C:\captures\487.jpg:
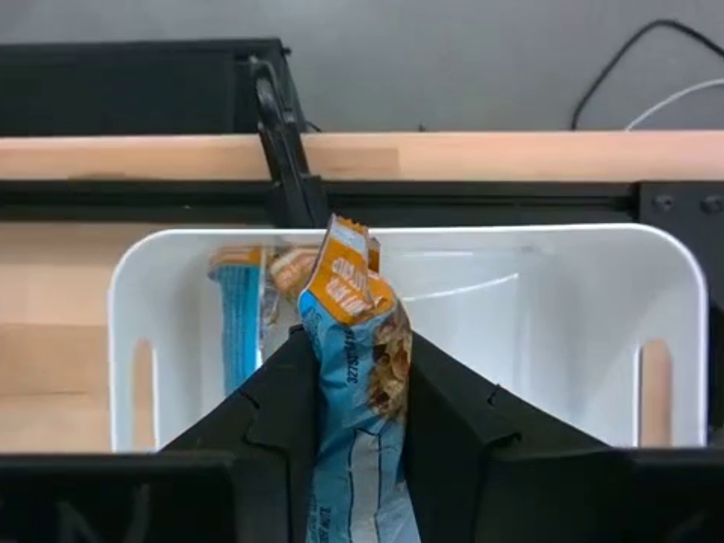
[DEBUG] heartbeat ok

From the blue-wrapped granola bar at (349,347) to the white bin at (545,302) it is 170 mm.
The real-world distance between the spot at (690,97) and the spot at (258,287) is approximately 1256 mm.
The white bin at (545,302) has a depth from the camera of 233 mm.
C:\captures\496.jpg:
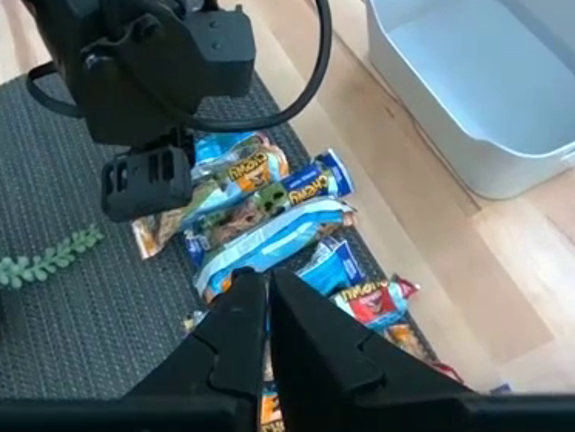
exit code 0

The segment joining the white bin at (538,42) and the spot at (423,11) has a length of 96 mm.
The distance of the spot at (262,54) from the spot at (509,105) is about 212 mm.
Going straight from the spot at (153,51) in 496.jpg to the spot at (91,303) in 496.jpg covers 243 mm.
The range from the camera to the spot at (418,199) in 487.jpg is 227 mm.
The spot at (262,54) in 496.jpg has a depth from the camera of 464 mm.
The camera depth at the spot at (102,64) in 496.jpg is 195 mm.
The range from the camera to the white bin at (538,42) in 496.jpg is 433 mm.
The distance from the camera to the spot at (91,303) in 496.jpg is 379 mm.
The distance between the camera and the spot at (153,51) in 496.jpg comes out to 203 mm.
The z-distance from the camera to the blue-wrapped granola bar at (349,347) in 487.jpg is 85 mm.
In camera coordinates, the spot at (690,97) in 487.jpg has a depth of 1127 mm.
